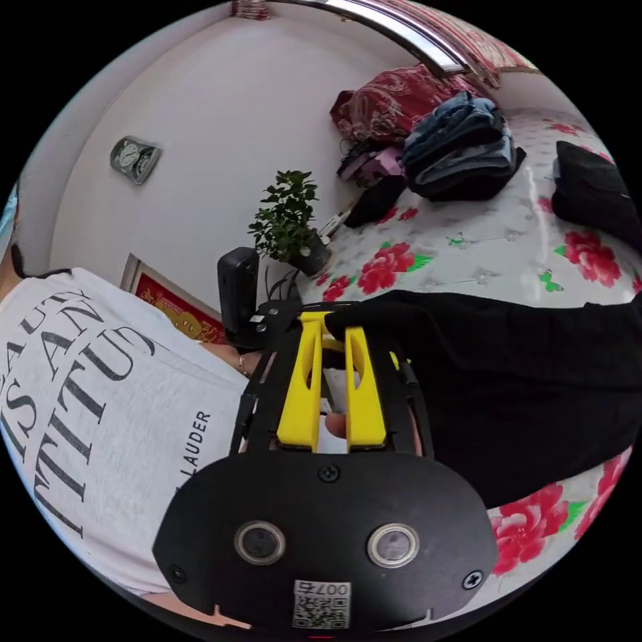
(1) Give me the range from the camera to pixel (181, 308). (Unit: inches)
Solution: approximately 60.3 inches
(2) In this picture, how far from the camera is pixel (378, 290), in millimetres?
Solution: approximately 533 millimetres
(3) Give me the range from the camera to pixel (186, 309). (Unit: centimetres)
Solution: approximately 154.5 centimetres
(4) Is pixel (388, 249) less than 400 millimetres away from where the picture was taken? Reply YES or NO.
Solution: NO
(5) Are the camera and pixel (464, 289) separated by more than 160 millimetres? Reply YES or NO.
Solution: YES
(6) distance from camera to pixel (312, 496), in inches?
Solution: approximately 1.5 inches
